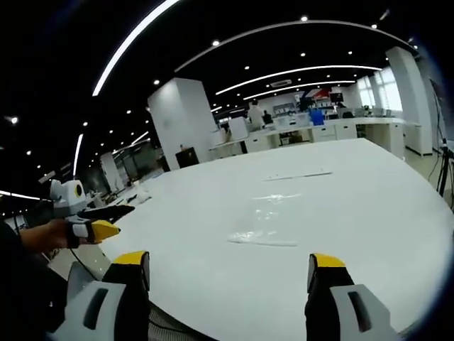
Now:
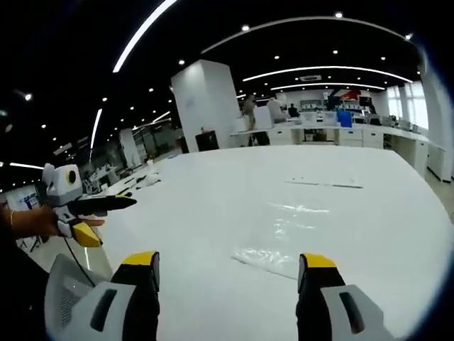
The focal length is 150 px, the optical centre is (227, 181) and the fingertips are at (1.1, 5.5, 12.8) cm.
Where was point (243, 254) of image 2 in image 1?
[236, 237]
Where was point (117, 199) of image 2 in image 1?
[119, 207]
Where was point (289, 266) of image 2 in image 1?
[277, 239]
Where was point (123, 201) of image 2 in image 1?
[125, 208]
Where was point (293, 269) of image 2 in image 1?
[281, 240]
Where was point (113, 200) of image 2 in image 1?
[115, 209]
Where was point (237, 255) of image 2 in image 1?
[232, 238]
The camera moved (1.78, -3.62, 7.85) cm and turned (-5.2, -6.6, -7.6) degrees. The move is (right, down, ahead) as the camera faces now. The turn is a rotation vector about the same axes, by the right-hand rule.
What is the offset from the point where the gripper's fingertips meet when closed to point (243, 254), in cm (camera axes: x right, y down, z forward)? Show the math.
Match in image 1: (236, 237)
Lens distortion: too large to triangulate
Estimated depth ~ 27.8 cm
Right of the camera ~ 3.2 cm
Down from the camera ~ 14.9 cm
From the fingertips = (right, down, depth) - fingertips = (3.2, 14.9, 27.8) - (1.1, 5.5, 12.8) = (2.1, 9.4, 15.0) cm
Between the fingers? no
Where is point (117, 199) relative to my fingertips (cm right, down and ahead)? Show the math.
Match in image 1: (119, 207)
Lens distortion: too large to triangulate
Estimated depth ~ 24.1 cm
Right of the camera ~ -22.3 cm
Down from the camera ~ 3.6 cm
From the fingertips = (right, down, depth) - fingertips = (-22.3, 3.6, 24.1) - (1.1, 5.5, 12.8) = (-23.4, -1.9, 11.3) cm
Between the fingers? no
